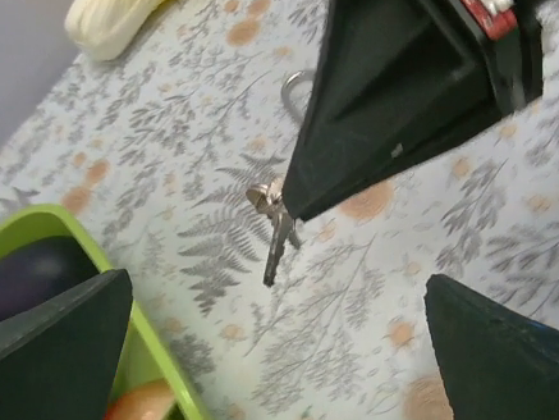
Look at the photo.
Please report the distance between the lens and point x=36, y=163. (in cm) Roughly is fine.
Answer:
59
Does point x=3, y=117 sit beyond the 200 cm mark from the camera?
Answer:
no
How far away does point x=374, y=224 sit from the point where this was shot (cm)? Roughly is fine.
Answer:
39
